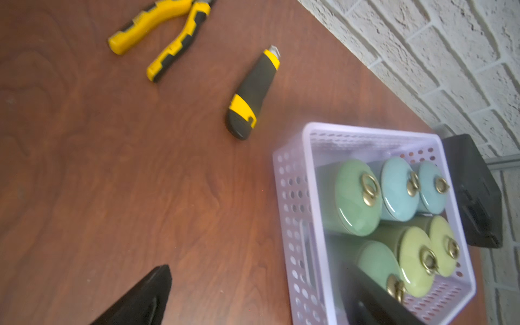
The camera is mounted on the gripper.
[INFO] the yellow-handled pliers horizontal side vs hand: left
[INFO] approach-axis distance from the fingertips to the yellow-handled pliers (centimetres): 16
[INFO] fingers-to-yellow-handled pliers vertical offset, gripper frame (centimetres; positive means up): 11
